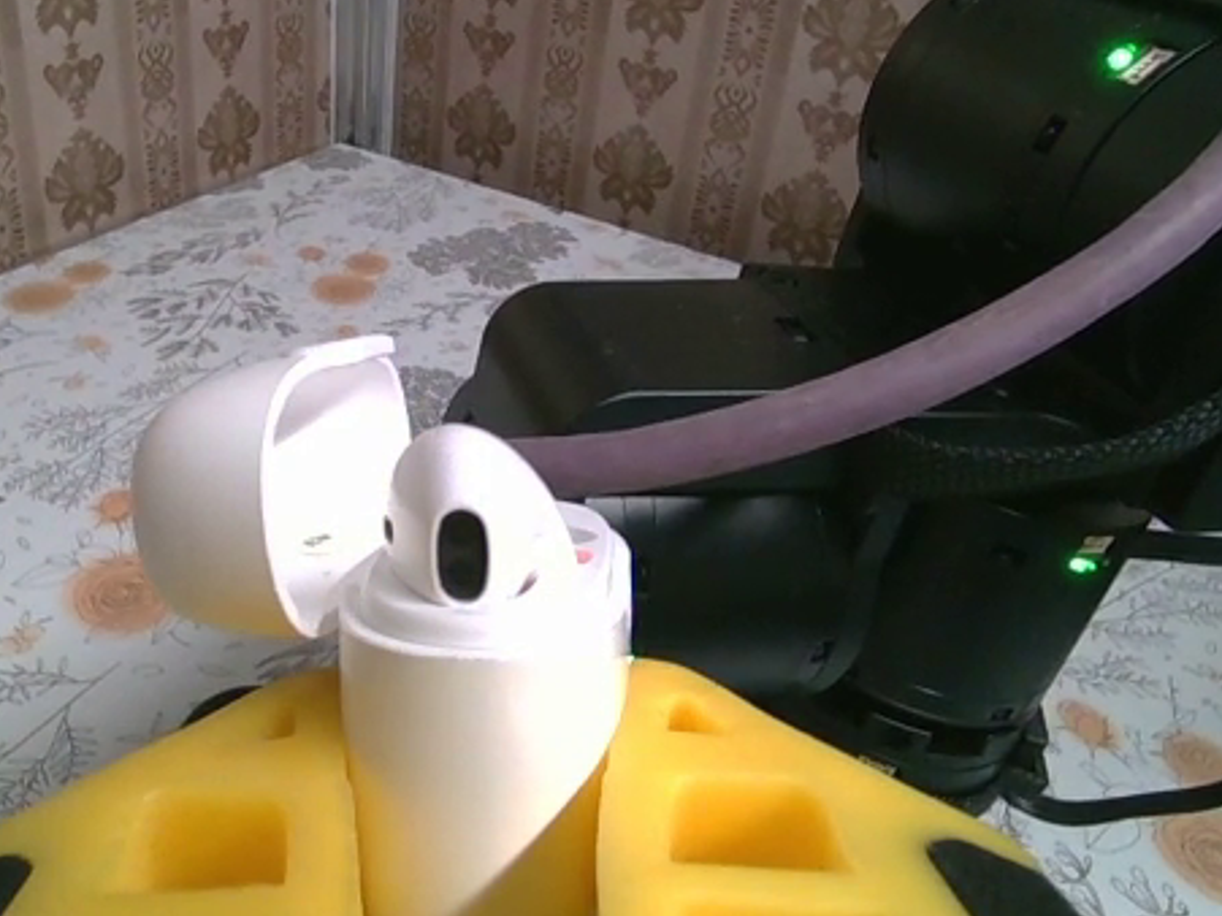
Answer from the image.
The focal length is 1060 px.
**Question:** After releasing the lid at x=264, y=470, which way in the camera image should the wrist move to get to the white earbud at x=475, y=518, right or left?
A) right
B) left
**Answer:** A) right

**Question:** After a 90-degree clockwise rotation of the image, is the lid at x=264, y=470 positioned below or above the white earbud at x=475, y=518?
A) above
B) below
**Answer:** A) above

